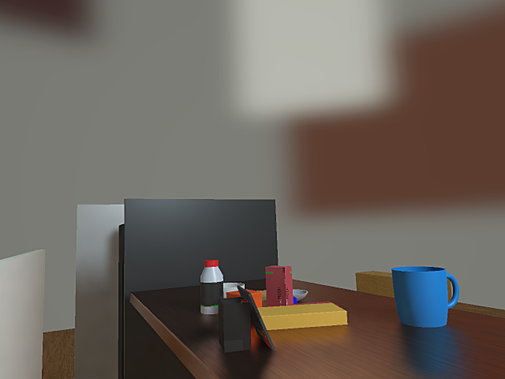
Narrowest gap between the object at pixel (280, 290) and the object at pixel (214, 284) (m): 0.093
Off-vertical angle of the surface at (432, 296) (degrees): 3
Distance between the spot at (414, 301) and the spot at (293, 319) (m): 0.202
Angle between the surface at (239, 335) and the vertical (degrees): 0
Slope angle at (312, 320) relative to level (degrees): 90
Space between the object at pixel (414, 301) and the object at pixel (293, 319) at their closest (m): 0.089
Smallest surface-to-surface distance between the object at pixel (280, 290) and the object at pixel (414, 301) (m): 0.214
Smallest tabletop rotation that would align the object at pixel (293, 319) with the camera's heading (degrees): 83
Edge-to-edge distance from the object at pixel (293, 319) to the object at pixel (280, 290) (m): 0.066
